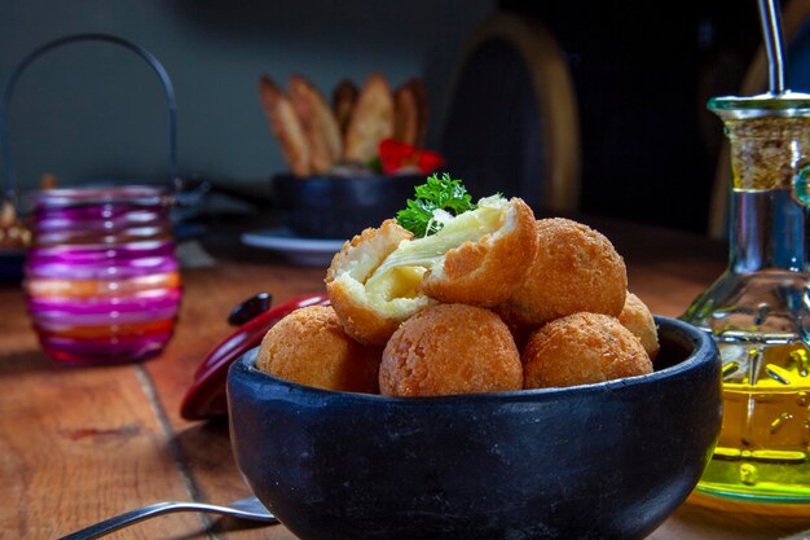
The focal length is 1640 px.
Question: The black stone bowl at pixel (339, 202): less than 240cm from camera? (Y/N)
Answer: Y

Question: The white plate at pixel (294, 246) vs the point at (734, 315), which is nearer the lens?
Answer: The point at (734, 315)

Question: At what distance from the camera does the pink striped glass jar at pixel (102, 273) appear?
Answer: 80.0cm

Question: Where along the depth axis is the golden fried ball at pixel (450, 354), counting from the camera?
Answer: 48.8cm

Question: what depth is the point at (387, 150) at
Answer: 115.0cm

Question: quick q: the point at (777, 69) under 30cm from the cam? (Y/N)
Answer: N

